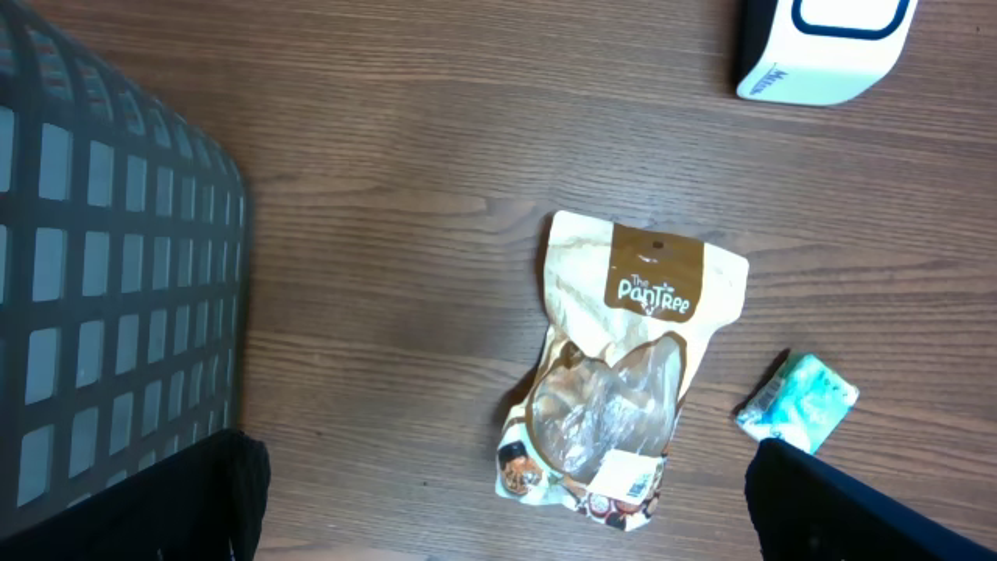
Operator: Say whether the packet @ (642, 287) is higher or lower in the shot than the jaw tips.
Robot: Higher.
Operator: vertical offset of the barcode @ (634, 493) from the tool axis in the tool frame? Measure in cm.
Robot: Down: 23.2 cm.
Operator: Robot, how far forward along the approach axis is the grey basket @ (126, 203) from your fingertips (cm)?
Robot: Roughly 14.5 cm.
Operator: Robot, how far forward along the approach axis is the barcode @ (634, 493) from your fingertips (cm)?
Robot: Roughly 19.5 cm.
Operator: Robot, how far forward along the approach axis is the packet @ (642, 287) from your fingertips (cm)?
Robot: Roughly 24.5 cm.
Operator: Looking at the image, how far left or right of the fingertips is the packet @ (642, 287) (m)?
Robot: Right: 0.098 m.
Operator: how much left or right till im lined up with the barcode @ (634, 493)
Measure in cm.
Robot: Right: 9.9 cm.
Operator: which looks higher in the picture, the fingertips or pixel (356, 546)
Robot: The fingertips.
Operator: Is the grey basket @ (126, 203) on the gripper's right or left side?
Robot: Left.
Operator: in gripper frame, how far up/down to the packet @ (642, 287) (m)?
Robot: Down: 0.087 m.
